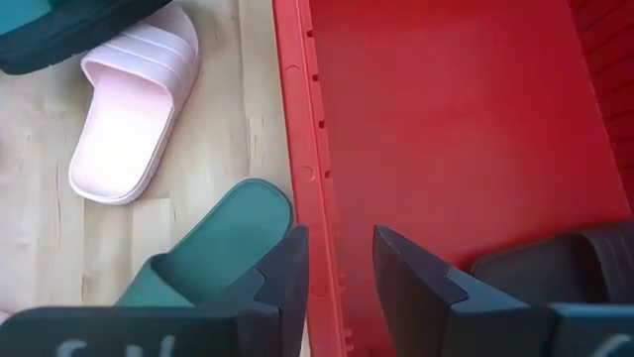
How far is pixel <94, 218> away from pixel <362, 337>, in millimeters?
I get 323 mm.

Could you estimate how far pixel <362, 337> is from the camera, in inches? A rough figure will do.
Roughly 14 in from the viewpoint.

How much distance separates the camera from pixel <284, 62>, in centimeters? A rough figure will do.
Depth: 20 cm.

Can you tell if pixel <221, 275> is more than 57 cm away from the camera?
No

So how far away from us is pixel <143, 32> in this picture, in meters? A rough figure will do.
Somewhere near 0.36 m.

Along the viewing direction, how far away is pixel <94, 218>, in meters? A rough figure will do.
Around 0.35 m.

